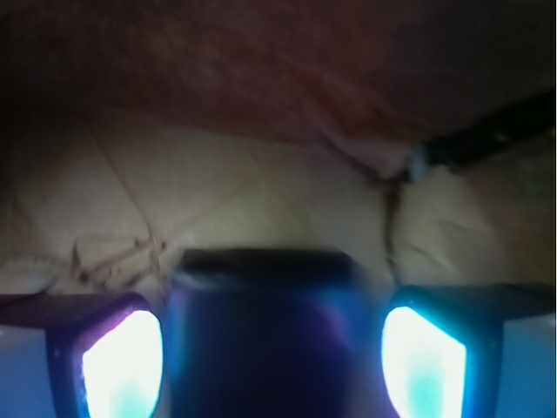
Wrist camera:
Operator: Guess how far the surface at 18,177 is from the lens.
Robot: 3.2 inches
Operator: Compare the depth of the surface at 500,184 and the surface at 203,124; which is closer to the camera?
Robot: the surface at 500,184
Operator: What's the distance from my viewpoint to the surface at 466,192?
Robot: 2.9 inches
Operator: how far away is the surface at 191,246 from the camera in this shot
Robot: 3.4 inches
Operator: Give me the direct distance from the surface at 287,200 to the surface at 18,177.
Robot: 3.3 inches
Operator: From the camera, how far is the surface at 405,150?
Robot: 3.0 inches
